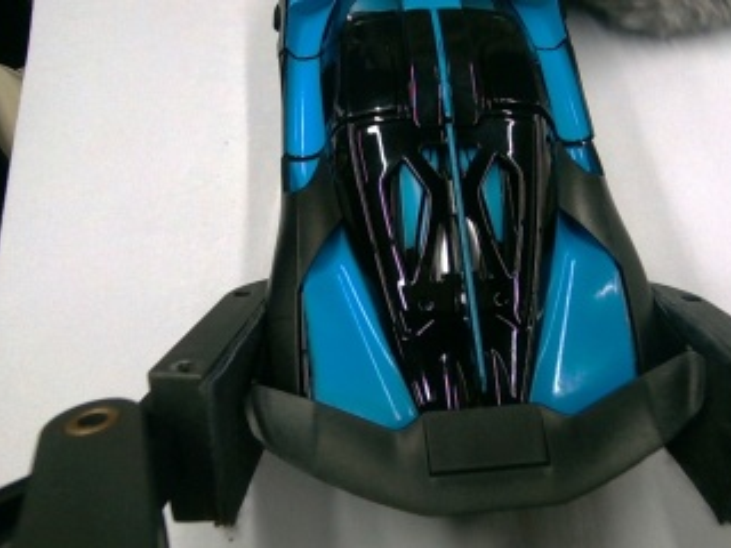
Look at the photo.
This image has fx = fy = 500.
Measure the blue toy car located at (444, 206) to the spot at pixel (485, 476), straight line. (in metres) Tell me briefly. Straight line: 0.039 meters.
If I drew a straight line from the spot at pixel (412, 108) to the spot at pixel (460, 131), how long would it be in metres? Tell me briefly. Best guess: 0.009 meters.
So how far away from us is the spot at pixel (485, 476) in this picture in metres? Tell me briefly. Depth: 0.057 meters.
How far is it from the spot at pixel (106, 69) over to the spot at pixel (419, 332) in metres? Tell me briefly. I get 0.119 meters.
